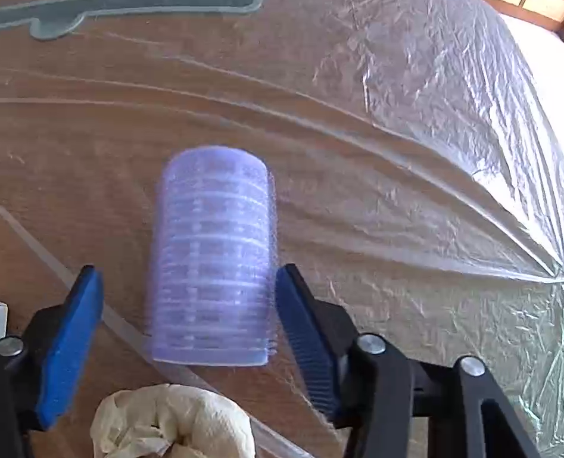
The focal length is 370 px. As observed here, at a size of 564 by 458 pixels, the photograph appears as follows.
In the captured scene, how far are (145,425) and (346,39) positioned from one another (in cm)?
21.5

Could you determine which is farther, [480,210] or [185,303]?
[480,210]

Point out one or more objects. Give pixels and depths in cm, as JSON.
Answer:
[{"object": "purple ribbed cup", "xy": [215, 256], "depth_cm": 10.9}, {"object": "crumpled beige paper ball", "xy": [175, 452], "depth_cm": 9.9}, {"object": "grey strip", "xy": [102, 8], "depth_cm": 18.7}]

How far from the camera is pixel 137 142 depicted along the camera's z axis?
15.7cm

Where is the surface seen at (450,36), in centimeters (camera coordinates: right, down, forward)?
(12.6, -12.5, 21.2)

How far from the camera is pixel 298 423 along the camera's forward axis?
0.421 feet

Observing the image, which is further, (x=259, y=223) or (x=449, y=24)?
(x=449, y=24)

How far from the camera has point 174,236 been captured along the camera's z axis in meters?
0.11

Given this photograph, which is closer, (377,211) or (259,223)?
(259,223)

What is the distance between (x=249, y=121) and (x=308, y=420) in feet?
0.44

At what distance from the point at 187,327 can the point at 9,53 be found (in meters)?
0.21

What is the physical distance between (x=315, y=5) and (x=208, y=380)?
0.713ft

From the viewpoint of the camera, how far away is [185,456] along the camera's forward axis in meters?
0.10

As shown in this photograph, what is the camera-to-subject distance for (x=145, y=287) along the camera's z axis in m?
0.14

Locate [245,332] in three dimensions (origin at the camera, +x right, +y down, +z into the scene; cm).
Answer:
(-1.0, 3.1, 10.6)

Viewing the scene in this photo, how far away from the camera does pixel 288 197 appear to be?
157mm

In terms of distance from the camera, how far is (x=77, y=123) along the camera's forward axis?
0.514ft

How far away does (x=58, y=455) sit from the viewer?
108 mm
